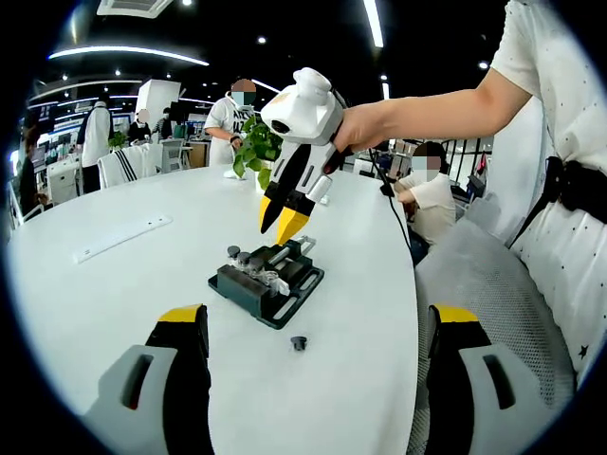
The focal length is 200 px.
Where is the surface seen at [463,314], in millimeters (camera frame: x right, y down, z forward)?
(79, 48, 75)

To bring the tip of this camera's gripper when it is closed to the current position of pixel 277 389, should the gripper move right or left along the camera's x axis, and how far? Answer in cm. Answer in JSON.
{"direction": "left", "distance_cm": 4.0}

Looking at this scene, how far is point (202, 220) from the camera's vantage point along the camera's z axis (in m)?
0.461

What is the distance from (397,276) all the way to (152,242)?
524mm

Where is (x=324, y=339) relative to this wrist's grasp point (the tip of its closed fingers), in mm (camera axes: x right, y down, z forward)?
(11, 89, 105)

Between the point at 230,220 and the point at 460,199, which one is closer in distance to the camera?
the point at 230,220

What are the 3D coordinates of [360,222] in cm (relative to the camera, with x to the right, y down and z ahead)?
(15.5, -0.2, 64.3)

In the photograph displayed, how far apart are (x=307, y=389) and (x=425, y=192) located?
1.162 meters

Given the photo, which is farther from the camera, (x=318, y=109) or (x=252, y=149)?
(x=252, y=149)

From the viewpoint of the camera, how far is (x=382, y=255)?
0.454 m

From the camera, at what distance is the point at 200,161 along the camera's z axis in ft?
13.330

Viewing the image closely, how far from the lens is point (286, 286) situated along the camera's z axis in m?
0.250

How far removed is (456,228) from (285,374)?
398mm

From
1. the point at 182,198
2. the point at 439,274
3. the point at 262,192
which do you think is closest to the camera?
the point at 439,274

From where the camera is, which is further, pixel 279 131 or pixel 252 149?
pixel 252 149

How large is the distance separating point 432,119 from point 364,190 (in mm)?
974

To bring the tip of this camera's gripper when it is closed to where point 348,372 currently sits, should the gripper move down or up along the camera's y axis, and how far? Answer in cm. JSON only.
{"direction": "down", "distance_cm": 11.1}

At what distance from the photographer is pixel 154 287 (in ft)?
0.728

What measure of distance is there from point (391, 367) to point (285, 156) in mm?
303

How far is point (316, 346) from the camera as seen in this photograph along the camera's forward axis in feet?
0.685

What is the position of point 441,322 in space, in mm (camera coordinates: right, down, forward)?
(62, 49, 74)

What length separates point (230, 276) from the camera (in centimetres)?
23.9

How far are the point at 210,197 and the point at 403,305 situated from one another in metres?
0.649

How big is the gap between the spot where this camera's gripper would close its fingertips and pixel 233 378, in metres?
0.136

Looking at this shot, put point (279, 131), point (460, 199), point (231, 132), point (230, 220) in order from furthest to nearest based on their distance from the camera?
point (460, 199) > point (231, 132) > point (230, 220) > point (279, 131)

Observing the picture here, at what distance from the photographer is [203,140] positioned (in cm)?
410.3

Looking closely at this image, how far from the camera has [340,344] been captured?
0.705 feet
